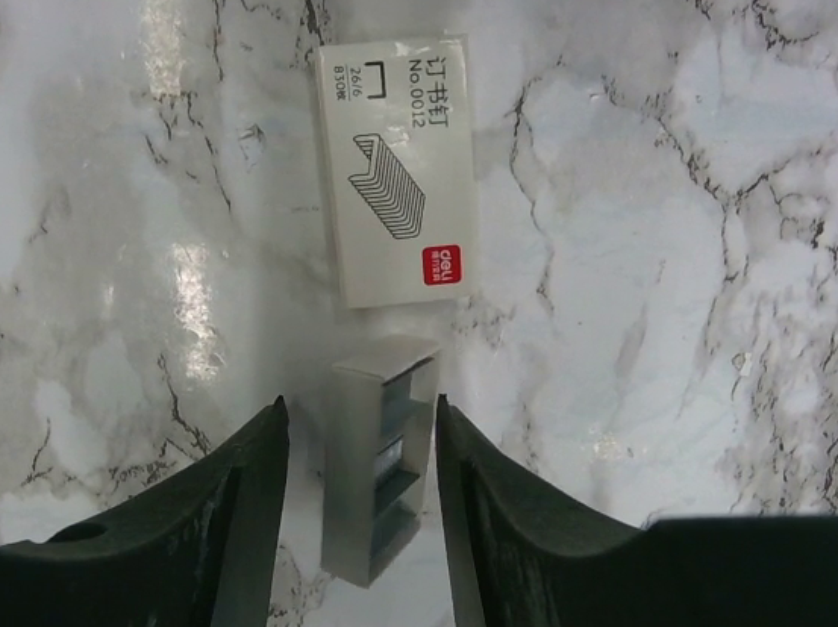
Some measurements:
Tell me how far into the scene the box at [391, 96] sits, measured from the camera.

Roughly 12.0 centimeters from the viewpoint.

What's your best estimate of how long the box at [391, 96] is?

Probably 5.3 centimeters.

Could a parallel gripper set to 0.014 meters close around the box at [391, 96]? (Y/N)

N.

